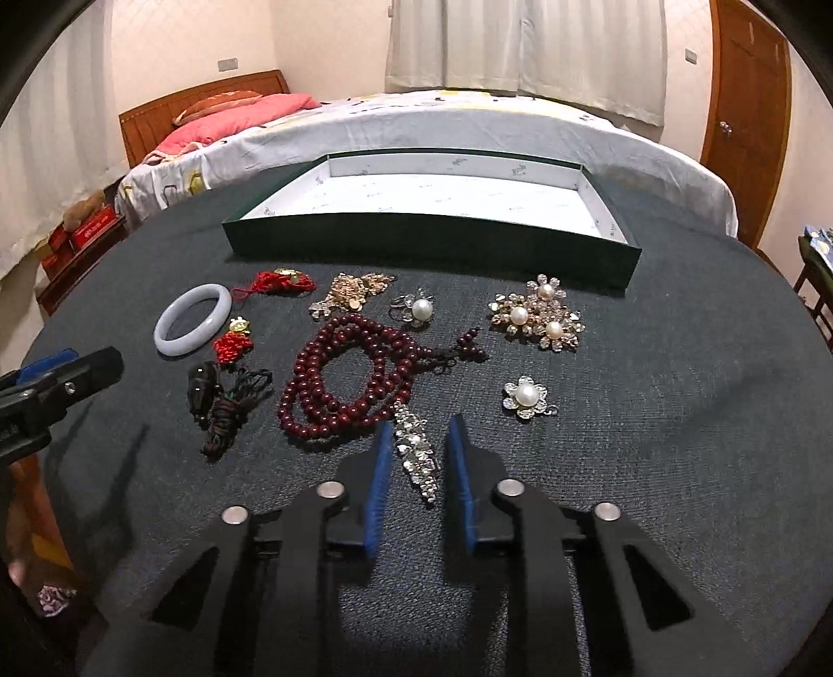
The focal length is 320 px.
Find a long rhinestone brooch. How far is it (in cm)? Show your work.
Pixel: (417, 459)
Edges: (400, 457), (432, 449)
Size in the image = √((432 - 400)² + (457 - 449)²) = 33 px
True size ≈ 1.3 cm
Distance = focal length × true size / size in the image = 320 × 1.3 / 33 = 12.6 cm
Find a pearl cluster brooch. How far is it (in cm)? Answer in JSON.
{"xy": [542, 315], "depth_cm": 15.5}
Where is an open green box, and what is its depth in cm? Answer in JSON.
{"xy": [417, 245], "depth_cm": 20.3}
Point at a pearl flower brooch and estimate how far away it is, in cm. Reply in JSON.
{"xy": [526, 399], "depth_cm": 12.9}
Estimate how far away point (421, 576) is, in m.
0.089
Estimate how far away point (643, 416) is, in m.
0.122
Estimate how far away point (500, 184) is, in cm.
31.7
